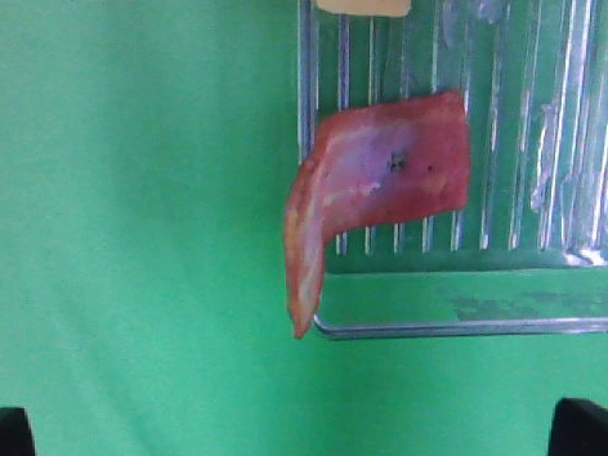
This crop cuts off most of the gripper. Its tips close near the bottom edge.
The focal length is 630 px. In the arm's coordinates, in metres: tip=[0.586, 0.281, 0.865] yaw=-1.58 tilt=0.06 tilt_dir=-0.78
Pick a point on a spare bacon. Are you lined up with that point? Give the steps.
Spare bacon: at (384, 174)
Going straight down, the gripper lands at: (271, 257)
Offset right in the picture ≈ 0.040 m
Offset up in the picture ≈ 0.033 m
Picture right, in the arm's axes = (cos(yaw), sin(yaw)) = (cos(-1.58), sin(-1.58)) = (-0.009, -1.000)
Picture up, in the arm's axes = (-sin(yaw), cos(yaw)) = (1.000, -0.009)
Move = offset right × picture right + offset up × picture up = 0.040 × (-0.009, -1.000) + 0.033 × (1.000, -0.009) = (0.033, -0.040) m
Target = tip + move = (0.586, 0.281) + (0.033, -0.040) = (0.619, 0.241) m
Length of the move = √(0.033² + (-0.040)²) = 0.052 m
Lined up (within 0.02 m)? 0.052 ≥ 0.02, so no
